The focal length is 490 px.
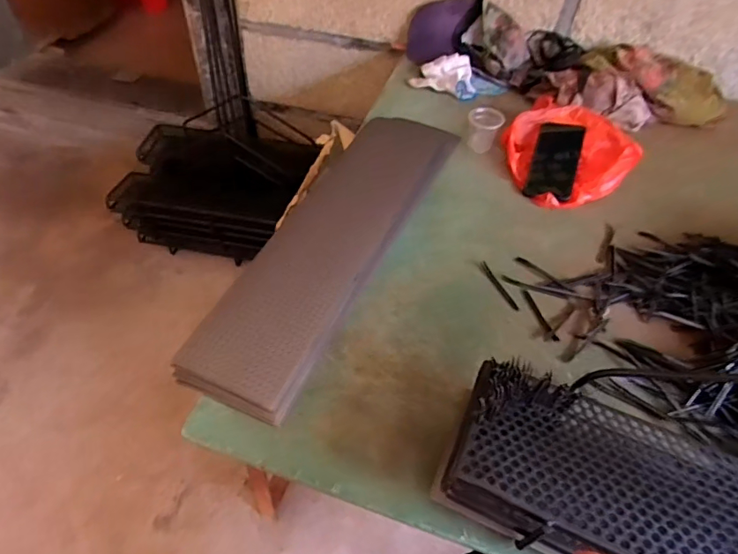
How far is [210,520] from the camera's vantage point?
1017mm

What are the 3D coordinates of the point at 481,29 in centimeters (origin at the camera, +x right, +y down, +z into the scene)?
(23.6, -52.0, 105.5)

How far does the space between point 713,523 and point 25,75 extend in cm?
225.8

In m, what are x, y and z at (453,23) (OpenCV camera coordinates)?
(0.182, -0.549, 1.083)

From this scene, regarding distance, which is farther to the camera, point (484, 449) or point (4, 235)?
point (4, 235)

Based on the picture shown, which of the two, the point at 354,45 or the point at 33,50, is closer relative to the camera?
the point at 354,45

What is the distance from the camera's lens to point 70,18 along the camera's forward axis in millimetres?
1900

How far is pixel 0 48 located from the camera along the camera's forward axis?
1.66 metres

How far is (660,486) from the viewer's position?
47.2 cm

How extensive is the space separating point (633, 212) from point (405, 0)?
27.53 inches

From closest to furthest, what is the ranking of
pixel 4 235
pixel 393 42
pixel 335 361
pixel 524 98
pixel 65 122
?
pixel 335 361, pixel 524 98, pixel 393 42, pixel 4 235, pixel 65 122

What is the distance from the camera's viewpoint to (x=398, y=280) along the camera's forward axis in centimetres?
70.9

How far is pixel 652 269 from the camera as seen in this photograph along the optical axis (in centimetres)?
70.8

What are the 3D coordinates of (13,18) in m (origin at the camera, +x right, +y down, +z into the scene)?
(-1.234, -0.895, 1.656)

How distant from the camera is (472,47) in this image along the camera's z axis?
3.530 ft

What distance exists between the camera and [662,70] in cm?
93.0

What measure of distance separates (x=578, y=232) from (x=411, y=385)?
383mm

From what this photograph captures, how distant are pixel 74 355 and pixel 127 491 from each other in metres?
0.40

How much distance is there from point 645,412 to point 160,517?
3.046 feet

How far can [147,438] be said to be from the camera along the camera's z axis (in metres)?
1.08

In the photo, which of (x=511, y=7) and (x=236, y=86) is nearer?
(x=511, y=7)

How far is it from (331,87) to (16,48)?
1277mm

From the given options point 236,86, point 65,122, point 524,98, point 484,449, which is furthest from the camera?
point 65,122
